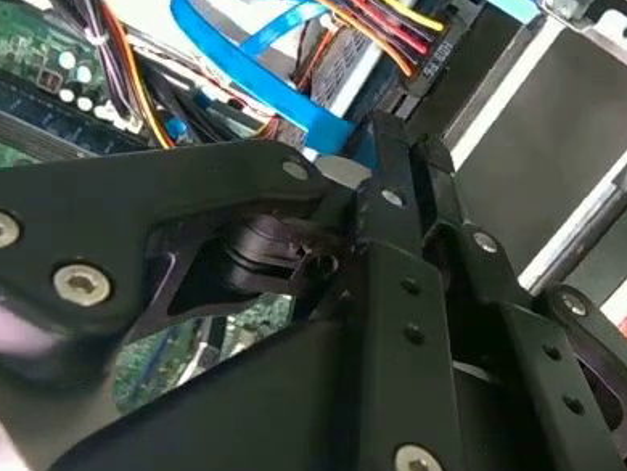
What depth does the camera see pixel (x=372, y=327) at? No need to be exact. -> about 80 mm
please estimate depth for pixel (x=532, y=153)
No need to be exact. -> about 265 mm
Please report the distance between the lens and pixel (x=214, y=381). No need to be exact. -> about 73 mm
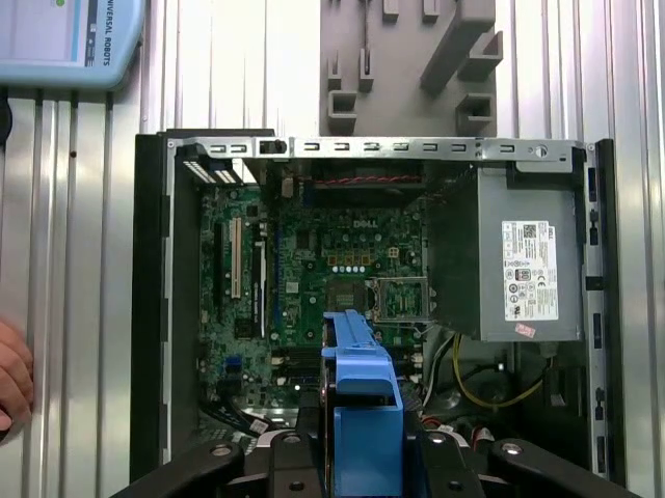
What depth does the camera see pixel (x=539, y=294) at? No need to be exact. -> about 318 mm
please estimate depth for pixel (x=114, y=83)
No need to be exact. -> about 444 mm
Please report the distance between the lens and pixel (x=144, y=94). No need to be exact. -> about 480 mm
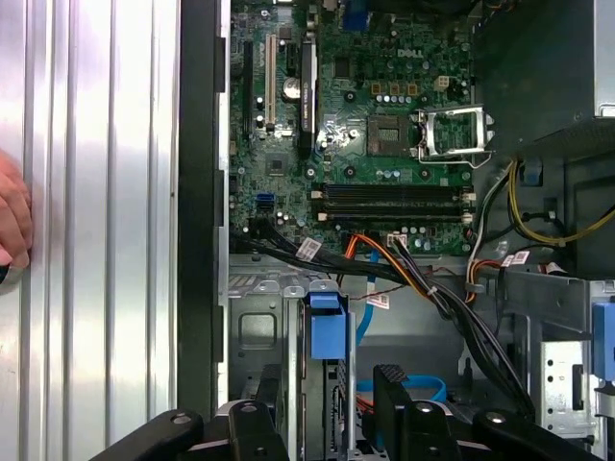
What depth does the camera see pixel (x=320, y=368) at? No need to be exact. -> about 233 mm
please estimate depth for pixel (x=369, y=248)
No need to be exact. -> about 347 mm
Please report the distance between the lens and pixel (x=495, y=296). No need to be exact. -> about 319 mm
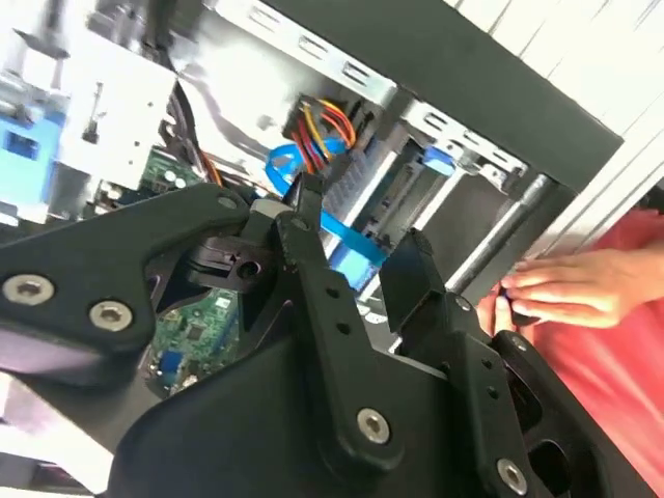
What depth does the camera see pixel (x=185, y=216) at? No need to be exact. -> about 93 mm
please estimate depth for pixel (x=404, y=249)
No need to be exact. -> about 152 mm
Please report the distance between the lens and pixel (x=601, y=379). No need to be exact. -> about 637 mm
